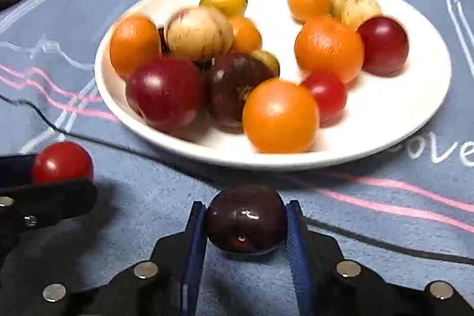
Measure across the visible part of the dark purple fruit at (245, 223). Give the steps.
True size ≈ 2.8 cm
Edge pixels: (239, 187), (251, 257)
Size in pixels = √((251 − 239)² + (257 − 187)²) = 71 px
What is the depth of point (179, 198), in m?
0.156
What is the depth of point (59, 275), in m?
0.127
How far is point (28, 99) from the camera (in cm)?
21.7
